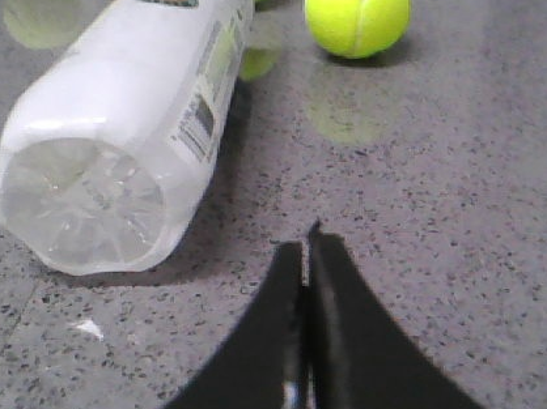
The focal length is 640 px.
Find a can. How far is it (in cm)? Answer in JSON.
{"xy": [139, 119], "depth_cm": 21.1}
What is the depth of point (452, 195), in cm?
28.5
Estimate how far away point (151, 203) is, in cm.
21.8
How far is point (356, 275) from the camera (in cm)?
9.7
